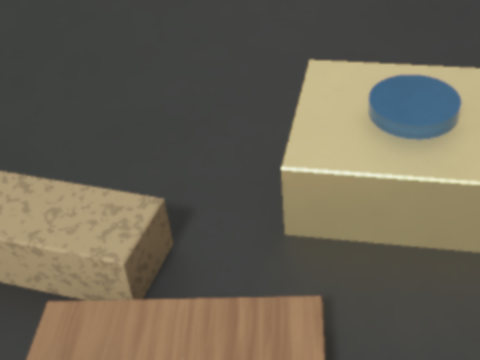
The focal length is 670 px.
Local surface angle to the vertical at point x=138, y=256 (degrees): 1°
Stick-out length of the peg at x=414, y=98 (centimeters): 0.7 cm
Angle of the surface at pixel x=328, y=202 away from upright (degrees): 0°
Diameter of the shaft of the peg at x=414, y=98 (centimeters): 3.7 cm
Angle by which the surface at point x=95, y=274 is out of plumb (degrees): 0°
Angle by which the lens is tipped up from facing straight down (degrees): 49°
